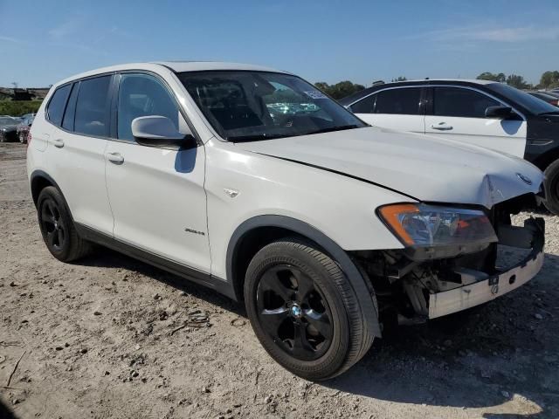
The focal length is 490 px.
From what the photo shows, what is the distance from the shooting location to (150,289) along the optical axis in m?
4.11

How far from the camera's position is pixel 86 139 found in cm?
400

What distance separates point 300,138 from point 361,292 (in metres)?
1.18

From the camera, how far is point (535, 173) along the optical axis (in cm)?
295

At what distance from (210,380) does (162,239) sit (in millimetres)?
1040

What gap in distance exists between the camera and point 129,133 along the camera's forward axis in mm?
3600

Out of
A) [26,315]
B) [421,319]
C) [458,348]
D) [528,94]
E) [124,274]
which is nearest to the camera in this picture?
[421,319]

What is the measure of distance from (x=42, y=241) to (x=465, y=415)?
4882mm

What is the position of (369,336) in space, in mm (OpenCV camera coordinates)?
(448, 630, 2430)

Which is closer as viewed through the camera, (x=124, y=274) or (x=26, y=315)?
(x=26, y=315)

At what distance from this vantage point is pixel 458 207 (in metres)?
2.33

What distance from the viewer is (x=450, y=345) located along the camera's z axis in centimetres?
306

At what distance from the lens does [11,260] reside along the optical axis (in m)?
5.00

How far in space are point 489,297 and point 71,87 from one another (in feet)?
12.9

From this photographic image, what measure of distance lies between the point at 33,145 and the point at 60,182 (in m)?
0.74

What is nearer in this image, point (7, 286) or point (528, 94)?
point (7, 286)

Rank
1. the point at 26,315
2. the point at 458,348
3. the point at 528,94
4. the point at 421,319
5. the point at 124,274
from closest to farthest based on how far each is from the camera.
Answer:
1. the point at 421,319
2. the point at 458,348
3. the point at 26,315
4. the point at 124,274
5. the point at 528,94

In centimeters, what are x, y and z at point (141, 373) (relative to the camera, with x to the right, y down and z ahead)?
(-82, 97, 291)

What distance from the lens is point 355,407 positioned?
2551 millimetres

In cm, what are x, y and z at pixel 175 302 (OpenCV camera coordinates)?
(-82, 73, 383)

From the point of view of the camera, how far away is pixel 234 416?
8.24ft

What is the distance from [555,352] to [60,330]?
3.25 m

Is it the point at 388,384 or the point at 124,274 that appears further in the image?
the point at 124,274
